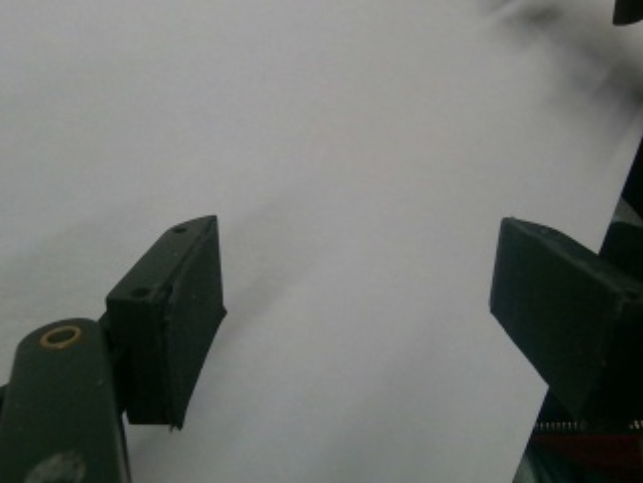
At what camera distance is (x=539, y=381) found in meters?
0.20

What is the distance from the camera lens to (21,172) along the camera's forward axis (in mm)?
135

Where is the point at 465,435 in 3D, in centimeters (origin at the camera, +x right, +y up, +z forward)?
(5.5, -7.4, 16.7)

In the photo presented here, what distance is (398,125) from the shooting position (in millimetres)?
223

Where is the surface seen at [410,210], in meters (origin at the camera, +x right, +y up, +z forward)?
(0.041, 0.014, 0.202)

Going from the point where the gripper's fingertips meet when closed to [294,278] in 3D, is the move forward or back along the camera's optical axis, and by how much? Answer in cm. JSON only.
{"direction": "forward", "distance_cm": 5.0}

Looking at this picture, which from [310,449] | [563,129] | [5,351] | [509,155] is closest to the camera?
[5,351]

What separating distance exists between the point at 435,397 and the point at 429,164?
11.3 cm

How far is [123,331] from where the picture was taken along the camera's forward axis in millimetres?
66

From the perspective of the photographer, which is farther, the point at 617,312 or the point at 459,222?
the point at 459,222

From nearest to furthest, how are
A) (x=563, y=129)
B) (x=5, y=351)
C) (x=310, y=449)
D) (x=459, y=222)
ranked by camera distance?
1. (x=5, y=351)
2. (x=310, y=449)
3. (x=459, y=222)
4. (x=563, y=129)

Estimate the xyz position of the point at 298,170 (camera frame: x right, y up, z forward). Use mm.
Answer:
(-10, 30, 183)

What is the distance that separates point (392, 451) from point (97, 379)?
12.2 centimetres

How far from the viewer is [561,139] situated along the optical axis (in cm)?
29.0

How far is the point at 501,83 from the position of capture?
0.28 metres

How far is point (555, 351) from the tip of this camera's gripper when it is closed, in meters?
0.05

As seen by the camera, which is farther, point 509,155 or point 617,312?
point 509,155

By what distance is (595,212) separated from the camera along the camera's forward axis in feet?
0.89

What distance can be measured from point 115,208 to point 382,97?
5.71 inches

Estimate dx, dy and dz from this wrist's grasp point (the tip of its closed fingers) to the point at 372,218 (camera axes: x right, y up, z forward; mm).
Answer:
(14, 12, 79)

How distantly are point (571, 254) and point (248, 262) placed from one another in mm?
104

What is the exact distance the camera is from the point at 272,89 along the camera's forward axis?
0.20m

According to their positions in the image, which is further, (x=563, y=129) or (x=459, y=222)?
(x=563, y=129)

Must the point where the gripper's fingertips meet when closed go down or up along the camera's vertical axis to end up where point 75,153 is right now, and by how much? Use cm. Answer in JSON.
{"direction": "up", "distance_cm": 3.1}

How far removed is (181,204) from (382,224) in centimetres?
8.5

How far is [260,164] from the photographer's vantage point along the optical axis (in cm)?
17.6

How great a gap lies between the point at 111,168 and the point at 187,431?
0.09m
